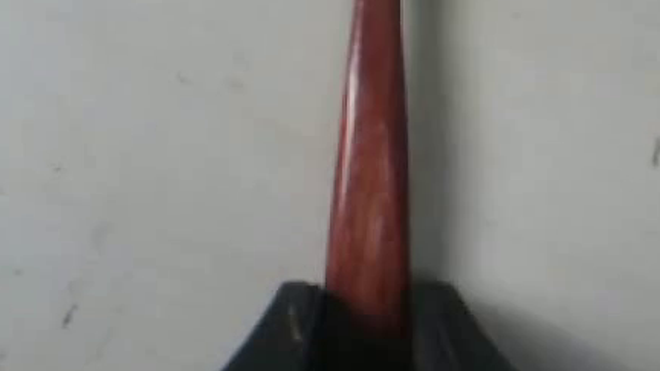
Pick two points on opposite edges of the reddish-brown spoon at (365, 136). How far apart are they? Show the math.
Real size ≈ 1.0 cm
Opposite edges: (340, 136), (406, 138)
Apparent size = √((406 - 340)² + (138 - 136)²) = 66 px
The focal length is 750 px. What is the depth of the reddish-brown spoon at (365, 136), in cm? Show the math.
Depth = focal length × real size / apparent size = 750 × 1.0 / 66 = 11.4 cm
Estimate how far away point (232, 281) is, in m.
0.13
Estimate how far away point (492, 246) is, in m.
0.13
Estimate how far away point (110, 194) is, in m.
0.13
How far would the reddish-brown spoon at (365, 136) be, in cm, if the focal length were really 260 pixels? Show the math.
Depth = focal length × real size / apparent size = 260 × 1.0 / 66 = 3.9 cm
